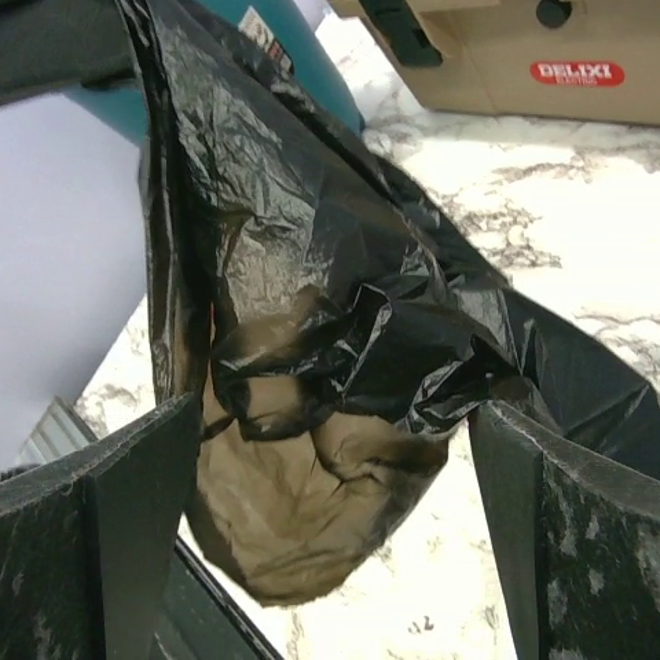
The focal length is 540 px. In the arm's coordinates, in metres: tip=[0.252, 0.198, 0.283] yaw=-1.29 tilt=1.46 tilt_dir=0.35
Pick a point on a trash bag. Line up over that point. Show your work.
Trash bag: at (334, 323)
Spot straight below the gripper: (390, 442)
Error right in the picture: about 0.001 m
Error up in the picture: about 0.026 m
Picture right, in the arm's axes = (cos(yaw), sin(yaw)) = (cos(-1.29), sin(-1.29)) = (0.277, -0.961)
Picture up, in the arm's axes = (-sin(yaw), cos(yaw)) = (0.961, 0.277)
Move = error right * picture right + error up * picture up = 0.001 * (0.277, -0.961) + 0.026 * (0.961, 0.277) = (0.025, 0.006) m
New position = tip + move = (0.252, 0.198) + (0.025, 0.006) = (0.277, 0.204) m
Distance to move = sqrt(0.025^2 + 0.006^2) = 0.026 m
Lined up before the move (within 0.02 m)? 0.026 >= 0.02, so no
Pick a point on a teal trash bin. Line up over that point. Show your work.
Teal trash bin: at (275, 24)
Spot straight below the gripper: (390, 442)
Error right in the picture: about -0.113 m
Error up in the picture: about 0.429 m
Picture right, in the arm's axes = (cos(yaw), sin(yaw)) = (cos(-1.29), sin(-1.29)) = (0.277, -0.961)
Picture up, in the arm's axes = (-sin(yaw), cos(yaw)) = (0.961, 0.277)
Move = error right * picture right + error up * picture up = -0.113 * (0.277, -0.961) + 0.429 * (0.961, 0.277) = (0.381, 0.227) m
New position = tip + move = (0.252, 0.198) + (0.381, 0.227) = (0.633, 0.425) m
Distance to move = sqrt(0.381^2 + 0.227^2) = 0.443 m
Lined up before the move (within 0.02 m)? 0.443 >= 0.02, so no
